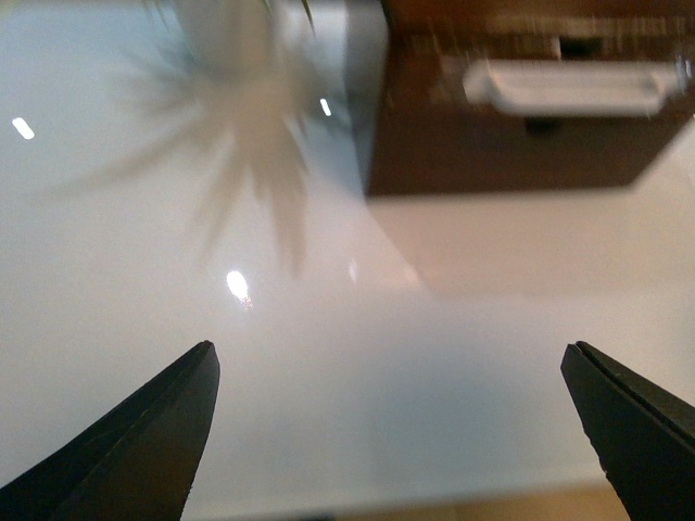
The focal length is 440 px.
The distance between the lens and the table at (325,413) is thirty-seven centimetres.
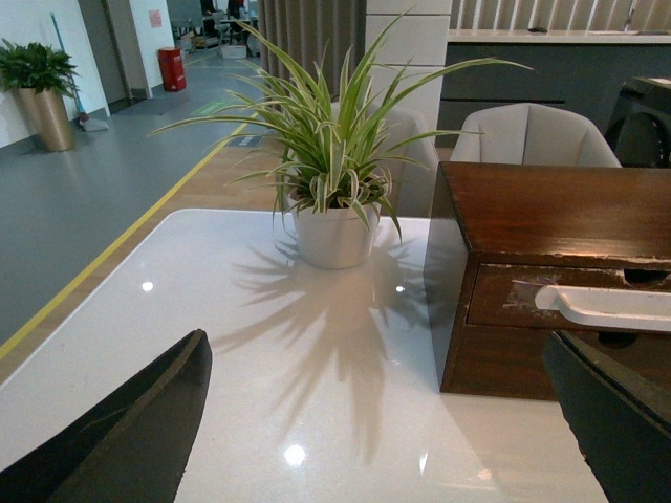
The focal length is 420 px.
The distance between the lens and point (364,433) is forty-six centimetres.
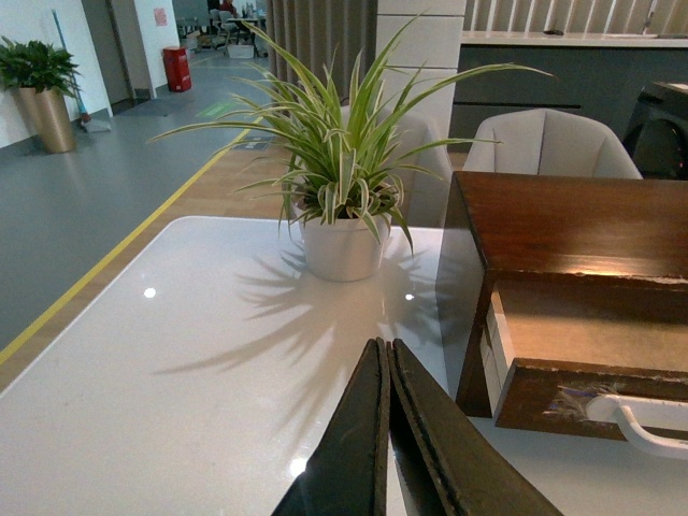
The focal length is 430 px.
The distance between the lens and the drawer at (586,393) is thirty-one centimetres.
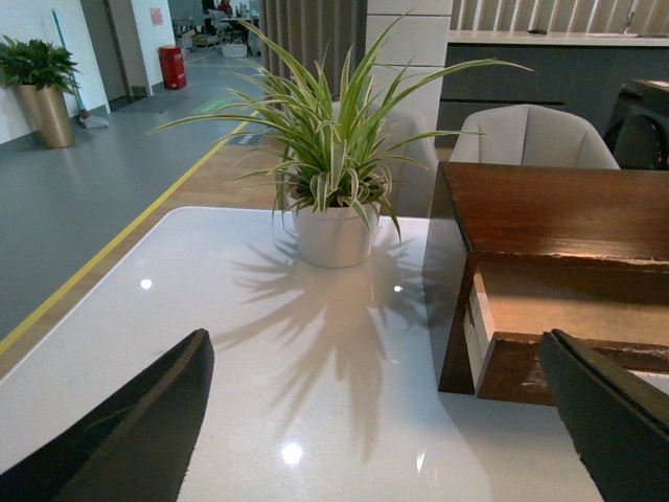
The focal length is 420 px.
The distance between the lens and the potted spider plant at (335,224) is sixty-six centimetres.
